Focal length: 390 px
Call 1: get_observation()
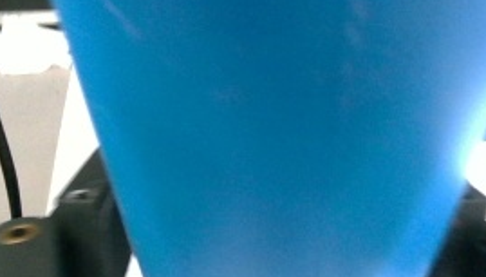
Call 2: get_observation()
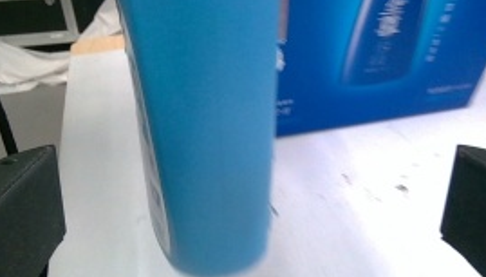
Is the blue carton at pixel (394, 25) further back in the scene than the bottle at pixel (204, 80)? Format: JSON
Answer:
{"estimate": true}
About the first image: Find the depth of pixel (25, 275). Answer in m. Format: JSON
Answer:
{"estimate_m": 0.06}
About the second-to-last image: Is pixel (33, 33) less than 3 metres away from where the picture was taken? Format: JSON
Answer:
{"estimate": true}
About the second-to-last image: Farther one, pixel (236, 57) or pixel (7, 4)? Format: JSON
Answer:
{"estimate": "pixel (7, 4)"}
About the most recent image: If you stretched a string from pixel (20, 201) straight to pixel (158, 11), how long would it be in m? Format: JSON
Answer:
{"estimate_m": 0.05}
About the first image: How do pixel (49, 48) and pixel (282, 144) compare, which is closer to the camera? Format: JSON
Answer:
{"estimate": "pixel (282, 144)"}
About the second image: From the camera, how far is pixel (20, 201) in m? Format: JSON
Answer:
{"estimate_m": 0.07}
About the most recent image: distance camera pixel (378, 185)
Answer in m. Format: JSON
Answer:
{"estimate_m": 0.31}
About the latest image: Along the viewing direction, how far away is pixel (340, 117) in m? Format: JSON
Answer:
{"estimate_m": 0.36}
